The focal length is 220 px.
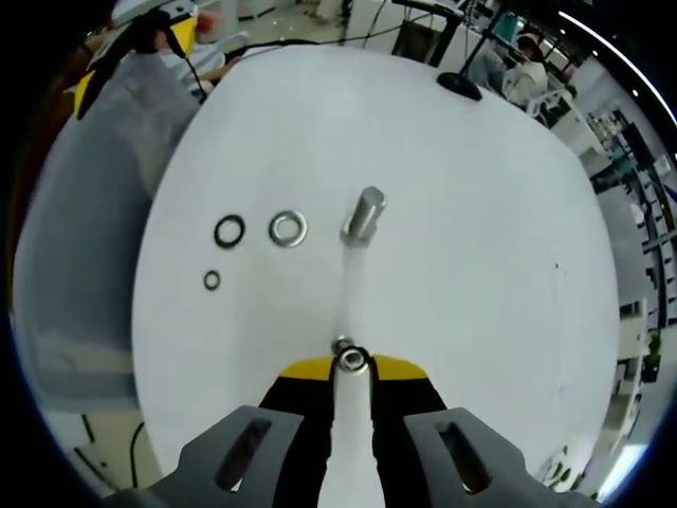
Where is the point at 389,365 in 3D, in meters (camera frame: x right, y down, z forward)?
(0.020, 0.048, 0.092)

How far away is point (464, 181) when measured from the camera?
0.824ft

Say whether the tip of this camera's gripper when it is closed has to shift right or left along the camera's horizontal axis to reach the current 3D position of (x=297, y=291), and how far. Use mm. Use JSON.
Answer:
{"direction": "left", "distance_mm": 46}

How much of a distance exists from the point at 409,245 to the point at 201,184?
0.234 metres

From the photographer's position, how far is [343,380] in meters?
0.173

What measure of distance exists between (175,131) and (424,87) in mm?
430

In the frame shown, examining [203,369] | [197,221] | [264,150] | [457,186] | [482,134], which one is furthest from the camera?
[482,134]

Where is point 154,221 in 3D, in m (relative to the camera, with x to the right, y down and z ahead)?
(-0.218, -0.042, 0.184)

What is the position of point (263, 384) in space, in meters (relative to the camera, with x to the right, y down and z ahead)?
(-0.071, 0.109, 0.163)

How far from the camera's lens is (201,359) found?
0.159 metres

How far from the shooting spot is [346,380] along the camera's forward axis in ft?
0.569

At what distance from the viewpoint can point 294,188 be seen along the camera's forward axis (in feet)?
0.703

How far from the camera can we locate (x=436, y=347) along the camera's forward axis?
191 mm

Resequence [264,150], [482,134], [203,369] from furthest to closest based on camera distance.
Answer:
1. [482,134]
2. [264,150]
3. [203,369]

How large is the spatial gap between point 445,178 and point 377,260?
0.475ft

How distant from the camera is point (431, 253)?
216 millimetres

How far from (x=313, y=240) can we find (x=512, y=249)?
251 mm

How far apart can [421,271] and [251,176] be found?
200 mm

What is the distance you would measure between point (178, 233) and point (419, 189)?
26.7 centimetres

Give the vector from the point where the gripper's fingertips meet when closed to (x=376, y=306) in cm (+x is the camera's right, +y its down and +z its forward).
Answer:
(2.2, -1.9, 6.9)

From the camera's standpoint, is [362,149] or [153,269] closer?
[153,269]

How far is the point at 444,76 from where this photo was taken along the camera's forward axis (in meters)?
0.307

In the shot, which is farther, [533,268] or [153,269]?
[533,268]

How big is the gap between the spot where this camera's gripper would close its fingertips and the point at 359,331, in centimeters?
6.2

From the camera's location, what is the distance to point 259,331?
0.575ft

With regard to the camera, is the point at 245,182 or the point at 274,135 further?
the point at 274,135

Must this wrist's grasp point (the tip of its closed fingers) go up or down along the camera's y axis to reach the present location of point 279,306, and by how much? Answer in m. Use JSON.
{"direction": "up", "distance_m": 0.021}
